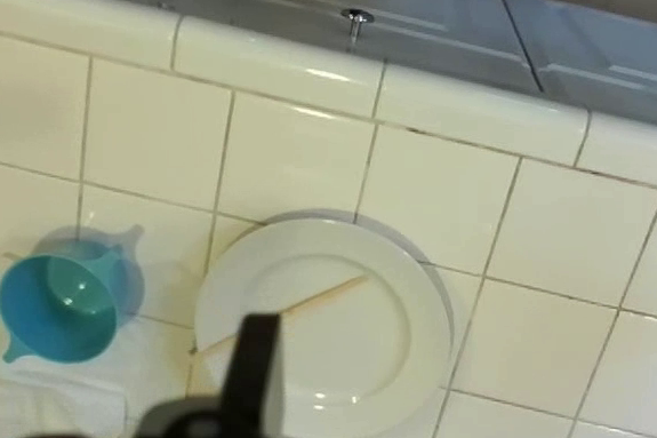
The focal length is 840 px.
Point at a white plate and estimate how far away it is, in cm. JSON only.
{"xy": [367, 340], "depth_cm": 69.7}
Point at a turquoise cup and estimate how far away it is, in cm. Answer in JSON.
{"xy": [62, 286], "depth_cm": 71.2}
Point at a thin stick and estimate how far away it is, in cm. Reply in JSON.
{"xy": [352, 283], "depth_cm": 67.8}
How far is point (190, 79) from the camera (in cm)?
63.5
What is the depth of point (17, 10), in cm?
62.8
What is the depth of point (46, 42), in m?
0.636
